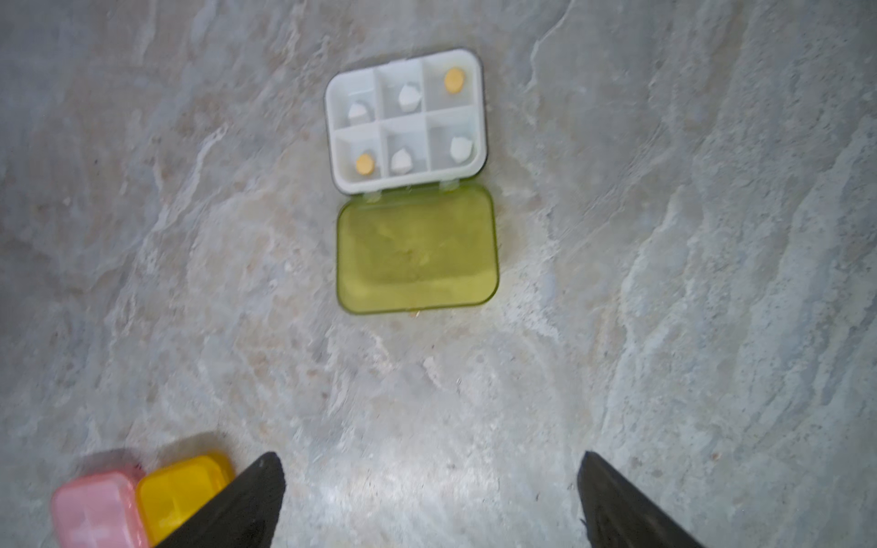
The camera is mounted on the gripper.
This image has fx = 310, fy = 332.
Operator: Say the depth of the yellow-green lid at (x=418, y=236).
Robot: 20.1 cm.
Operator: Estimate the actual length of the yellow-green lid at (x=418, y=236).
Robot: 10.6 cm.
